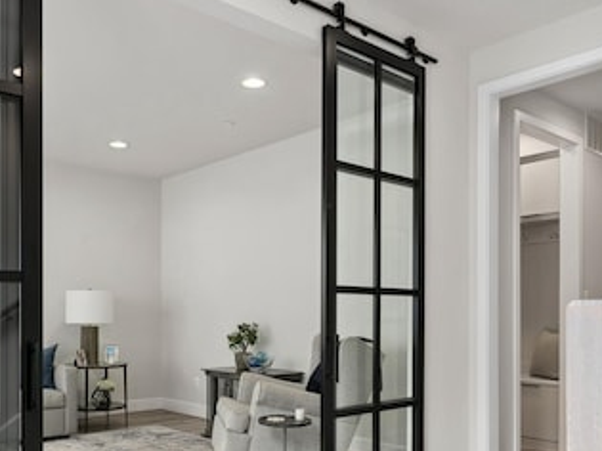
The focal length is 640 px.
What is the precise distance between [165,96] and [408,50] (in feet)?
6.44

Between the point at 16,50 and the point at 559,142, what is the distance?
414 cm

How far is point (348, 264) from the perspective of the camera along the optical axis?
130 inches

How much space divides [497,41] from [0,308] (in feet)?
10.4

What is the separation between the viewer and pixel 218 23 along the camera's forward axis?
3.59m

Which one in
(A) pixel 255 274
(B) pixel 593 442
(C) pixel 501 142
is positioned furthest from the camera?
(A) pixel 255 274

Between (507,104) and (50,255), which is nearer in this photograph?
(507,104)

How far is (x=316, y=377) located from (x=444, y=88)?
2.02m

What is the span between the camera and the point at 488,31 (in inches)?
150

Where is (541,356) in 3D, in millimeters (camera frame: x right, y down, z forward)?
(2122, 1174, 5694)

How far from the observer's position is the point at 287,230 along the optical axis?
20.1 feet

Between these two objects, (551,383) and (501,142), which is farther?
(551,383)

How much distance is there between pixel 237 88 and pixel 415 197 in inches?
67.5

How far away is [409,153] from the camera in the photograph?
3.67 meters

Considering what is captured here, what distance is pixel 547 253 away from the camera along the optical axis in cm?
660

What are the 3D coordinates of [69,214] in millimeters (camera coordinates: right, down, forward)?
(-2509, -105, 6770)

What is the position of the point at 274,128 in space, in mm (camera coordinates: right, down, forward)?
(-251, -846, 5784)

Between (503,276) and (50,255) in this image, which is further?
(50,255)

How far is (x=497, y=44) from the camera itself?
3968mm

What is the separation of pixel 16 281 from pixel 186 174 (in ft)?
17.8

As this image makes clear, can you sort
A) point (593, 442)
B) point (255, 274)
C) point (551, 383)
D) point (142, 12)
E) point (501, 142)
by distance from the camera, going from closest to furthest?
point (593, 442)
point (142, 12)
point (501, 142)
point (551, 383)
point (255, 274)

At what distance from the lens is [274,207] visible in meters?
6.28

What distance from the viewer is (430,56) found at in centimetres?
381
